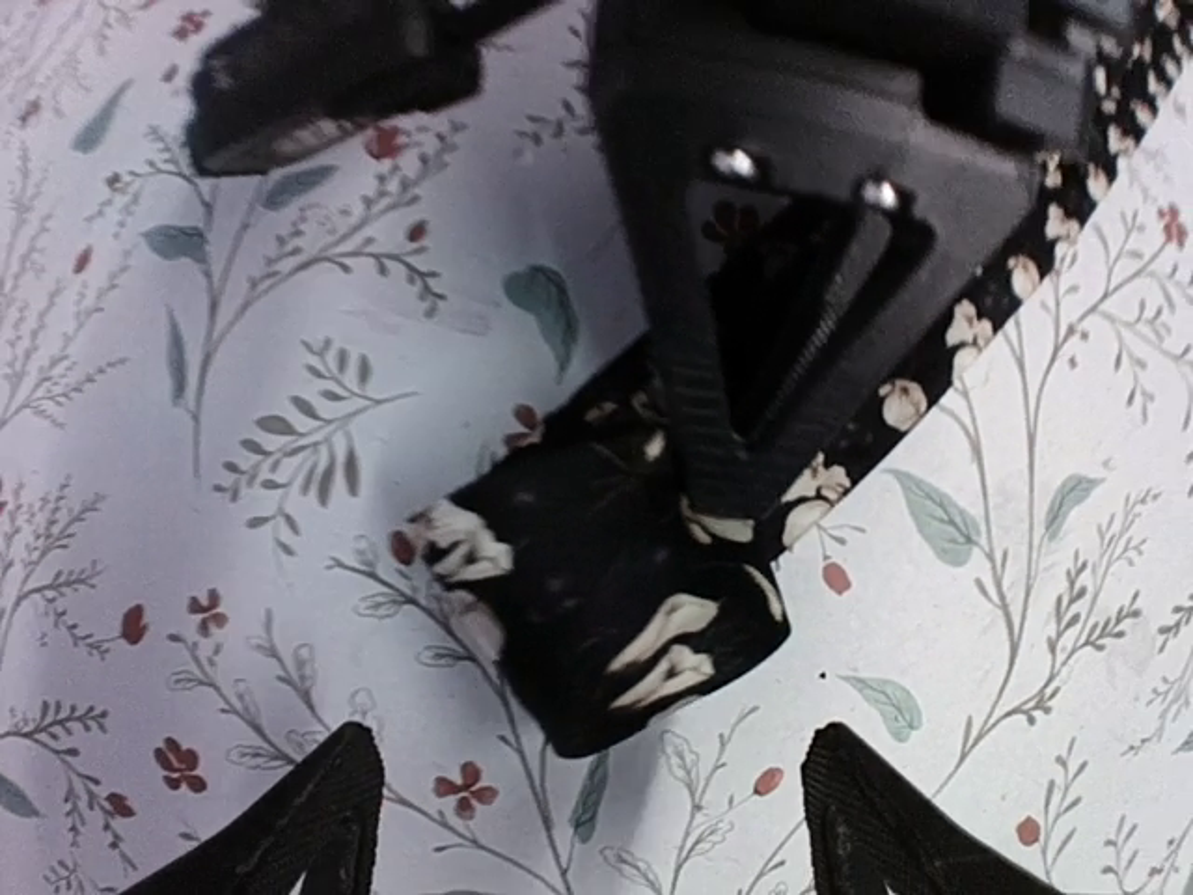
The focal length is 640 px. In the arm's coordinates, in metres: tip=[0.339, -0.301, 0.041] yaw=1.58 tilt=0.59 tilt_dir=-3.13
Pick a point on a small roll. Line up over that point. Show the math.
Small roll: at (597, 618)
Spot straight below the gripper: (593, 757)
Error right in the image: about 0.001 m
Error up in the image: about 0.024 m
Image right, in the arm's axes = (cos(yaw), sin(yaw)) = (cos(1.58), sin(1.58)) = (-0.009, 1.000)
Image up, in the arm's axes = (-sin(yaw), cos(yaw)) = (-1.000, -0.009)
Move = error right * image right + error up * image up = 0.001 * (-0.009, 1.000) + 0.024 * (-1.000, -0.009) = (-0.024, 0.001) m
Goal = tip + move = (0.339, -0.301) + (-0.024, 0.001) = (0.315, -0.300) m
Distance to move = sqrt((-0.024)^2 + 0.001^2) = 0.024 m
Lined up before the move (within 0.02 m)? 0.024 >= 0.02, so no
